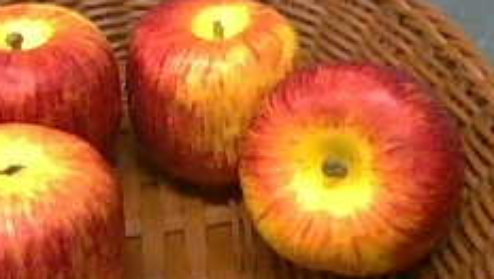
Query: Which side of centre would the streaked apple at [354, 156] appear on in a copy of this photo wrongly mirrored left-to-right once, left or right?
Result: left
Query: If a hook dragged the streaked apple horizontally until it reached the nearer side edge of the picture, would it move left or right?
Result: right
